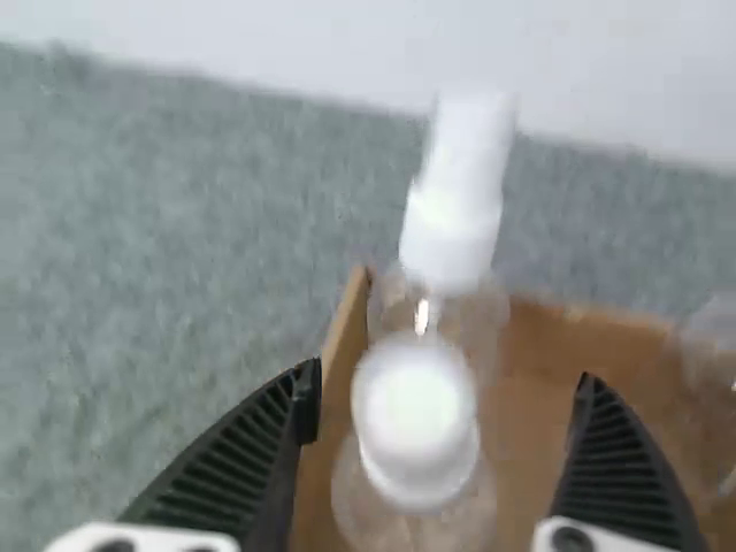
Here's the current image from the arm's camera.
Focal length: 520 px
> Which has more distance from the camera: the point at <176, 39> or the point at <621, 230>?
the point at <176, 39>
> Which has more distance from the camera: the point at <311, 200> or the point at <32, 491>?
the point at <311, 200>
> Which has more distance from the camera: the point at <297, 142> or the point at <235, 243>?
the point at <297, 142>
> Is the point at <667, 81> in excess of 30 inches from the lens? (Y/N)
N
